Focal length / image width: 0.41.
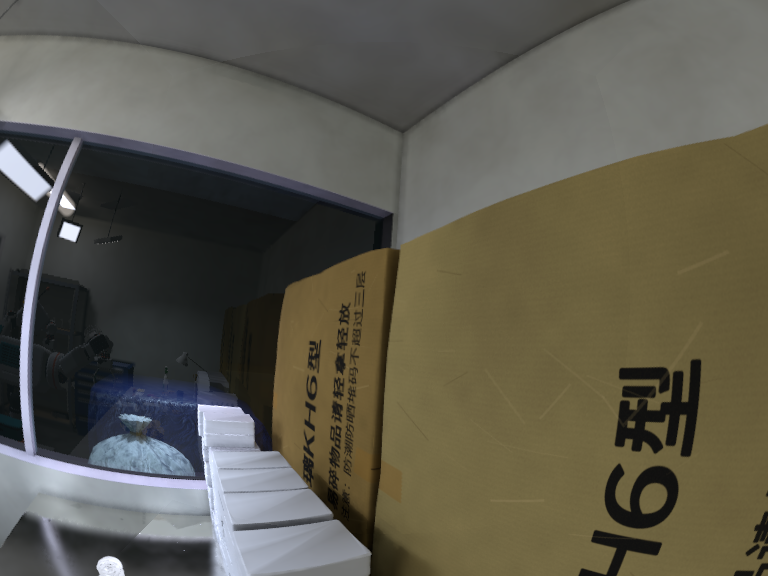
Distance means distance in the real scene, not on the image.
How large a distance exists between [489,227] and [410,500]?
40.9 cm

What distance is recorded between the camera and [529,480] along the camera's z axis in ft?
0.86

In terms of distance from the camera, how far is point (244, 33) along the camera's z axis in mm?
876

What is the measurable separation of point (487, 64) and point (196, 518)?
208.3 cm

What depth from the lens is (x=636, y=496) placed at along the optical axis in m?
0.17

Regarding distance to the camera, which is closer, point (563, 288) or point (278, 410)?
point (563, 288)

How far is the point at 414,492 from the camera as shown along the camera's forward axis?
39.5cm

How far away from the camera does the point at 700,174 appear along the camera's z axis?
163 millimetres

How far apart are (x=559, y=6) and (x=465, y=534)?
4.710ft

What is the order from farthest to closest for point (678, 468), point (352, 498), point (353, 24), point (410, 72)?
point (410, 72) > point (353, 24) > point (352, 498) > point (678, 468)

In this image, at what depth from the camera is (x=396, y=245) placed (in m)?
1.45

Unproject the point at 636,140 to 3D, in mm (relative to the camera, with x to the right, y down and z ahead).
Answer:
(676, -395, 580)

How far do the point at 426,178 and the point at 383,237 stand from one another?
349 millimetres

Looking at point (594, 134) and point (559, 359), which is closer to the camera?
point (559, 359)

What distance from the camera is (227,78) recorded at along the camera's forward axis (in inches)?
40.61

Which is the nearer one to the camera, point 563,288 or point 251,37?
point 563,288

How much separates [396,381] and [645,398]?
357mm

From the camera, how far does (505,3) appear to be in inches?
27.84

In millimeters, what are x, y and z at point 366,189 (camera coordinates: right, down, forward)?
(-80, -451, 1385)

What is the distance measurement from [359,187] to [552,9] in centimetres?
111.7

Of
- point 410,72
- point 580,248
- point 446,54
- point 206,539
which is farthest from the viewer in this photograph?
point 410,72

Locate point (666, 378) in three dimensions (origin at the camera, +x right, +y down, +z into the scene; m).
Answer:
(0.235, 0.075, 0.178)

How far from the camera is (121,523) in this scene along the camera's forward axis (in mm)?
551
